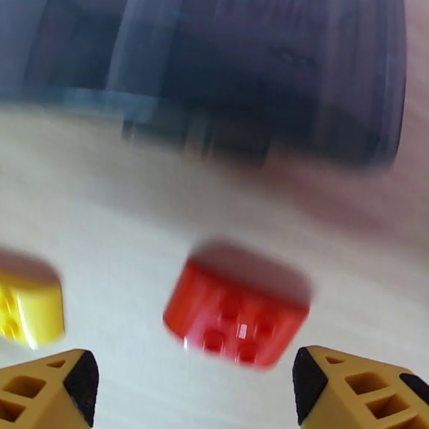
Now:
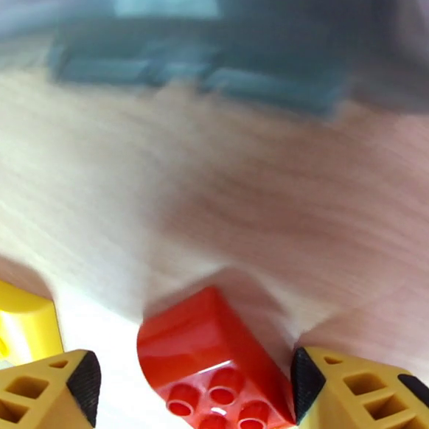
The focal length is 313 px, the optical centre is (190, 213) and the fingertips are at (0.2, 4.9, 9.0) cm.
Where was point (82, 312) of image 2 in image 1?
[90, 296]
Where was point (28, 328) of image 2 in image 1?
[38, 312]
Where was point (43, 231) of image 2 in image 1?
[55, 228]
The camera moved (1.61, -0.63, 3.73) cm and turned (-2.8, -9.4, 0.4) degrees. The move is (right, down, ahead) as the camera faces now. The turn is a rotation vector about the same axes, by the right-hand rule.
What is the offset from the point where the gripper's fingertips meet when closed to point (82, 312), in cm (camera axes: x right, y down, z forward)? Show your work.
Match in image 1: (90, 296)
Lens distortion: small
Without the rotation = (90, 296) rotated by (2.8, 9.4, -0.4) degrees = (146, 278)
Disparity in x = 146 - 82 = 64 px
Pixels from centre = 146 - 190 = -44 px
Depth = (focal length * move right - pixels from centre * move ahead) / disparity = (313 * 1.61 - (-44) * 3.73) / 64 = (503.93 - (-164.12)) / 64 = 668.05 / 64 = 10.4 cm
Right of the camera ≈ -3.9 cm
Down from the camera ≈ 3.6 cm
Offset = (right, down, depth) - fingertips = (-3.9, 3.6, 10.4) - (0.2, 4.9, 9.0) = (-4.1, -1.3, 1.4) cm
If I closed now, would that point be between the fingertips? no
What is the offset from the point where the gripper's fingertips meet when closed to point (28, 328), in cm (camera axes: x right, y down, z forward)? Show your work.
Match in image 1: (38, 312)
Lens distortion: too large to triangulate
Estimated depth ≈ 10.6 cm
Right of the camera ≈ -6.5 cm
Down from the camera ≈ 4.7 cm
Offset = (right, down, depth) - fingertips = (-6.5, 4.7, 10.6) - (0.2, 4.9, 9.0) = (-6.7, -0.2, 1.6) cm
If I closed now, would that point be between the fingertips? no
